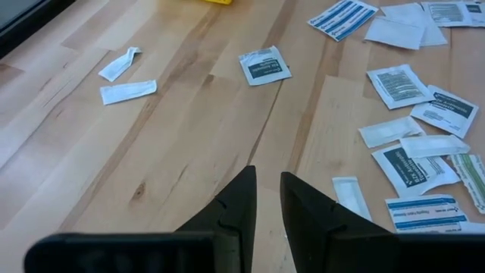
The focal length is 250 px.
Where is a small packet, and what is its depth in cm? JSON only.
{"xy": [265, 68], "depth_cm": 29.1}
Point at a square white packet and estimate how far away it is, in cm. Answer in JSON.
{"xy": [380, 133], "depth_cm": 24.1}
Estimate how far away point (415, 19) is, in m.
0.329
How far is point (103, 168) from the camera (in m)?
0.232
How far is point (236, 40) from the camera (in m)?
0.321
